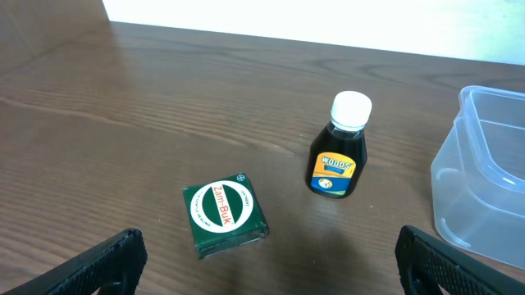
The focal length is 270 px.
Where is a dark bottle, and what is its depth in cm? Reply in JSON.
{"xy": [338, 147], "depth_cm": 23.6}
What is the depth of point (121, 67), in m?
0.481
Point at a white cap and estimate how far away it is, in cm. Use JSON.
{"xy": [353, 103], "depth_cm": 21.5}
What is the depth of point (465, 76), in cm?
47.9
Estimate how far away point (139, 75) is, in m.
0.460
